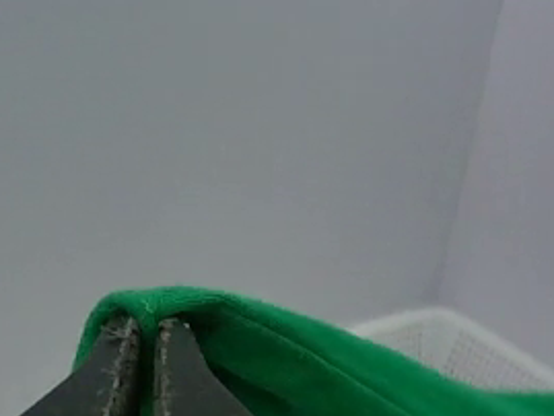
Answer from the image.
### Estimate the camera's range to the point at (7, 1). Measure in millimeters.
658

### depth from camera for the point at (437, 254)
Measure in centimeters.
114.6

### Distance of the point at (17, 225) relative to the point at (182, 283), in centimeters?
21.3

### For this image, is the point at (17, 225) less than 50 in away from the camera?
yes

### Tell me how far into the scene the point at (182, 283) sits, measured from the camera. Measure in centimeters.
88.3

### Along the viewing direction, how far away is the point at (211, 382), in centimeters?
10.8

